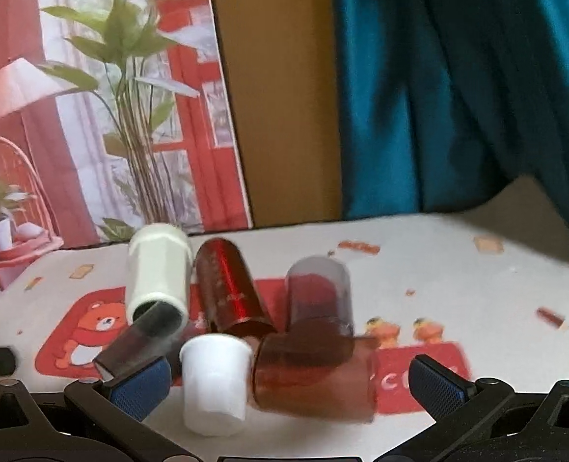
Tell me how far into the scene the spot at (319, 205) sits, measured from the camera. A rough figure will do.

That's 67 cm.

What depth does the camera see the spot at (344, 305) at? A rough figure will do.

Approximately 31 cm.

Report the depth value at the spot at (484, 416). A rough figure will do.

Its depth is about 6 cm.

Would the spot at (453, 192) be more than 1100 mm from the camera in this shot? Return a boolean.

False

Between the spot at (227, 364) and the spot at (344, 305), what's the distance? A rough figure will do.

Roughly 12 cm in a straight line.

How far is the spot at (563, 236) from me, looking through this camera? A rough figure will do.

41 cm.

